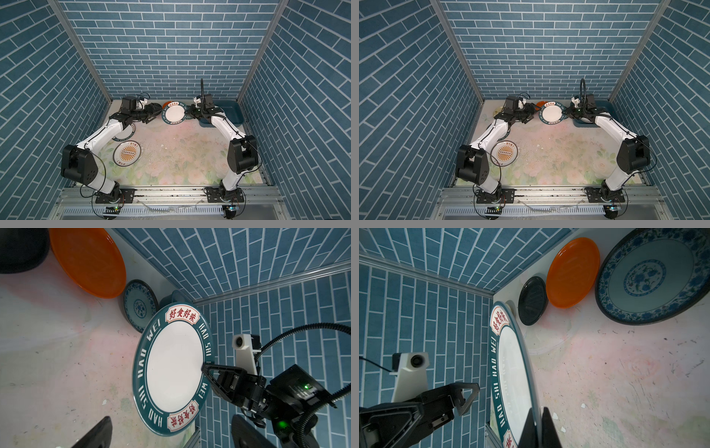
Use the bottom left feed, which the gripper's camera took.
I'm trying to figure out if the glossy round orange plate at pixel (87, 258) or the spot at pixel (196, 304) is closer to the camera. Which? Reply in plain English.
Answer:
Comparing the glossy round orange plate at pixel (87, 258) and the spot at pixel (196, 304), the smaller distance from the camera belongs to the glossy round orange plate at pixel (87, 258).
Is the round teal-patterned plate at pixel (140, 305) or the spot at pixel (181, 303) the nearer one? Reply in plain English.
Answer:
Between the round teal-patterned plate at pixel (140, 305) and the spot at pixel (181, 303), the lens is nearest to the spot at pixel (181, 303).
Which of these is closer to the viewer: the spot at pixel (272, 388) or the spot at pixel (125, 240)? Reply in plain English.
Answer:
In the comparison between the spot at pixel (272, 388) and the spot at pixel (125, 240), the closer to the camera is the spot at pixel (272, 388).
How much distance separates the camera from the spot at pixel (238, 331)? Reply in plain English.
Answer:
Relative to the camera, the spot at pixel (238, 331) sits at a depth of 71 cm.
What distance separates the spot at pixel (83, 288) from the camera? Reply in plain English.
Answer:
The range from the camera to the spot at pixel (83, 288) is 25 cm.
What is the depth value of the spot at pixel (31, 314)? Reply in plain English.
Answer:
Along the camera's viewing axis, the spot at pixel (31, 314) is 19 cm out.
